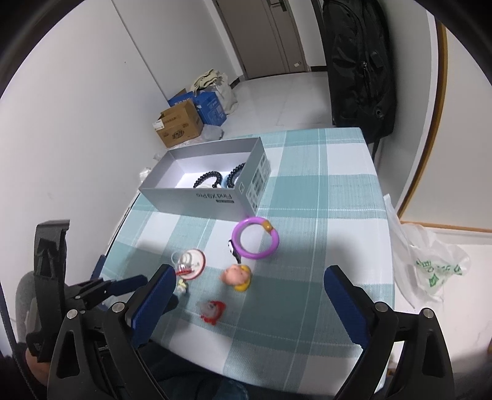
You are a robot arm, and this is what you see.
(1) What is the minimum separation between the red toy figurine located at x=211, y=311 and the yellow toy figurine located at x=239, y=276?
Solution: 2.0 centimeters.
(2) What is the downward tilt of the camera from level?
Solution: 45°.
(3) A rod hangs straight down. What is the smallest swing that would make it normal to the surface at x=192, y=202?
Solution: 89°.
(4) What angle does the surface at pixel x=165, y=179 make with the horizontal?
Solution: 90°.
